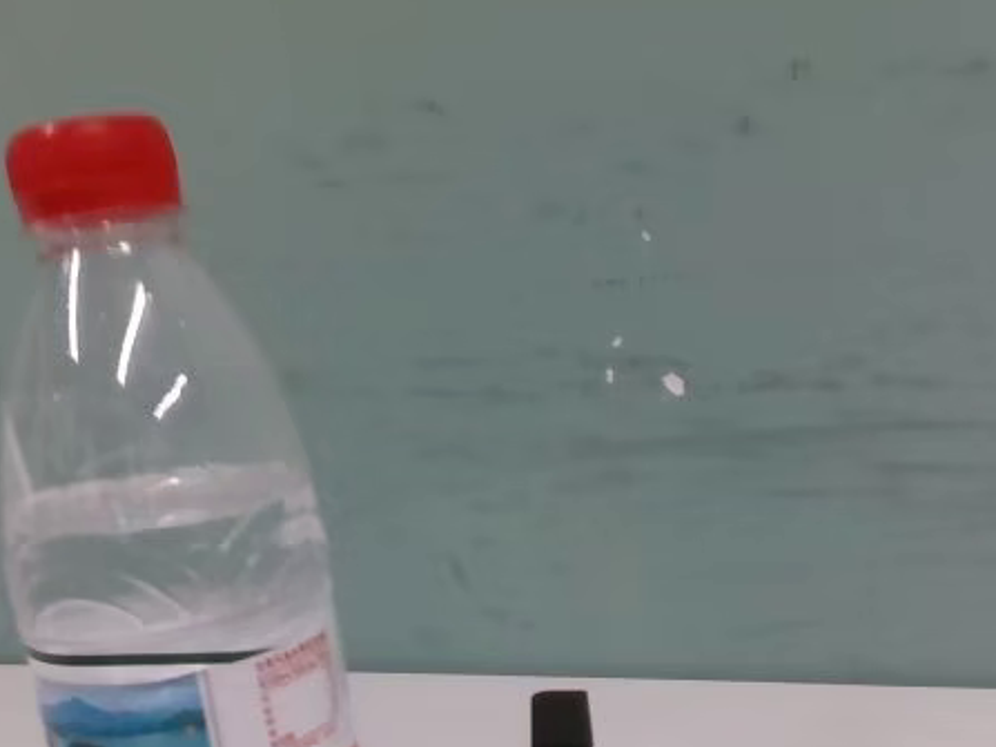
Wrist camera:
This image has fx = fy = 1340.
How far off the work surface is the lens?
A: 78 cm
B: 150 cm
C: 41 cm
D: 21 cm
D: 21 cm

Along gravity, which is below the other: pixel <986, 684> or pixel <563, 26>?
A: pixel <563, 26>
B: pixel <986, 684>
B: pixel <986, 684>

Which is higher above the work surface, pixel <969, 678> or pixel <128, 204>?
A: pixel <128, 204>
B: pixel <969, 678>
A: pixel <128, 204>

